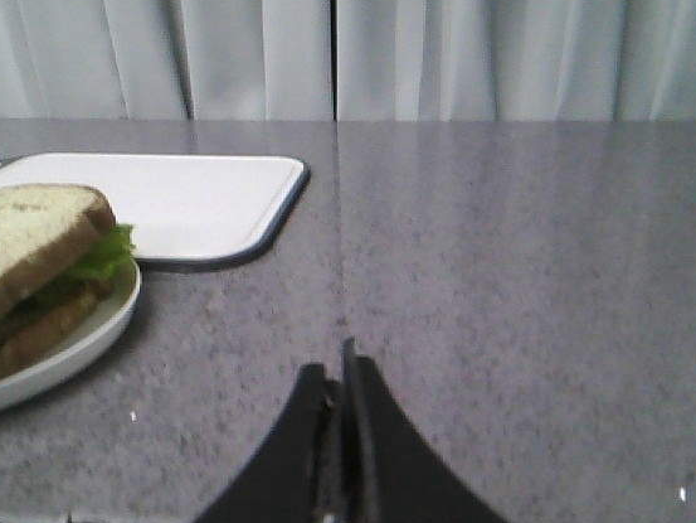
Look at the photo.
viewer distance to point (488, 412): 28.4 cm
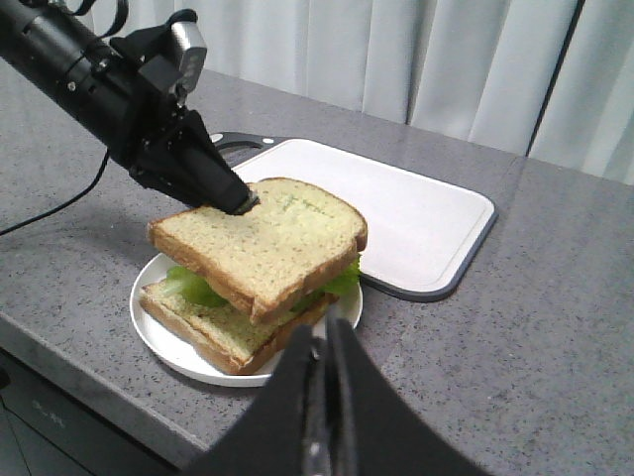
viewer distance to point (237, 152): 66.6 cm
